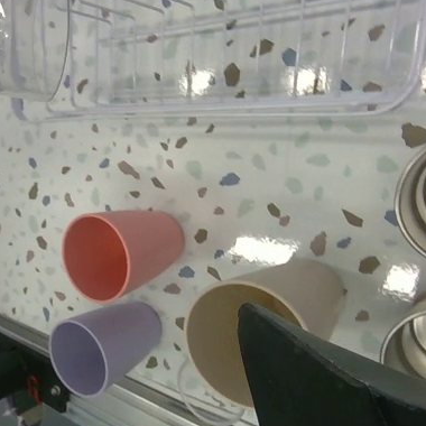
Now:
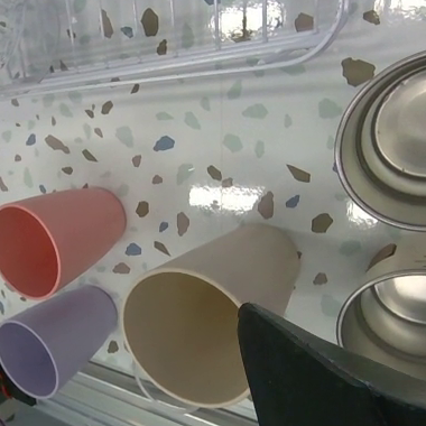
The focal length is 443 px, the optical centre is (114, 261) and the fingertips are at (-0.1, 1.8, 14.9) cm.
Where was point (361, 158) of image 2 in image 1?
[414, 208]
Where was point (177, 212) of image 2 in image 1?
[234, 242]
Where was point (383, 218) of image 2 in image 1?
out of view
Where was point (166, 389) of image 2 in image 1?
[221, 395]
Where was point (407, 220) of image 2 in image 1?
out of view
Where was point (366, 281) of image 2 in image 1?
[406, 316]
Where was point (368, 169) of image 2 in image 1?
[420, 218]
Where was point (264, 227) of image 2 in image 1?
[314, 263]
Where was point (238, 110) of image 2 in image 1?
[302, 157]
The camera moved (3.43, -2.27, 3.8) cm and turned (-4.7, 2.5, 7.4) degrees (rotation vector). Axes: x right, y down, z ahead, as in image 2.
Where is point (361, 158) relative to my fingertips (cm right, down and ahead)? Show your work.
Match in image 1: (414, 208)
Lens distortion: small
With the camera's turn undone = (414, 208) rotated by (4.7, -2.5, -7.4) degrees = (380, 136)
Shift in y = 136 - 158 = -22 px
Pixels from centre = 136 - 261 = -125 px
Depth = (focal length * move down - pixels from centre * move ahead) / shift = (443 * (-2.27) - (-125) * 3.8) / (-22) = (-1005.61 - (-475)) / (-22) = -530.61 / (-22) = 24.1 cm
Right of the camera: about 13.7 cm
Down from the camera: about -5.7 cm
From the fingertips = (right, down, depth) - fingertips = (13.7, -5.7, 24.1) - (-0.1, 1.8, 14.9) = (13.8, -7.5, 9.2) cm
Would closing now pinch that exact spot? no
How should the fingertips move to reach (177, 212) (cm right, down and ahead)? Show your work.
Match in image 1: (234, 242)
Lens distortion: small
With the camera's turn undone = (234, 242) rotated by (4.7, -2.5, -7.4) degrees = (209, 192)
Shift in x = 209 - 177 = 32 px
Pixels from centre = 209 - 114 = 95 px
Depth = (focal length * move right - pixels from centre * move ahead) / shift = (443 * 3.43 - 95 * 3.8) / 32 = (1519.49 - 361) / 32 = 1158.49 / 32 = 36.2 cm
Right of the camera = (x - centre x) * depth / focal length = (177 - 114) * 36.2 / 443 = 5.1 cm
Down from the camera = (y - centre y) * depth / focal length = (212 - 261) * 36.2 / 443 = -4.0 cm
From the fingertips = (right, down, depth) - fingertips = (5.1, -4.0, 36.2) - (-0.1, 1.8, 14.9) = (5.2, -5.8, 21.3) cm
Would closing now pinch that exact spot? no
